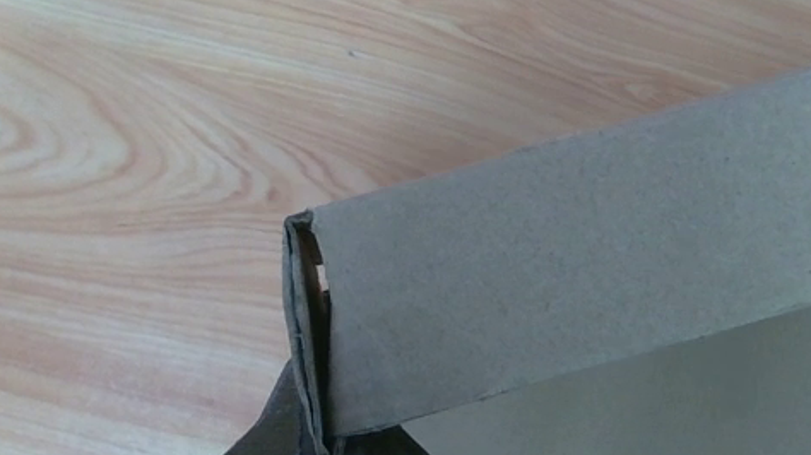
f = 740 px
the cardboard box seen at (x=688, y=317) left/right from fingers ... 0.047 m to the right
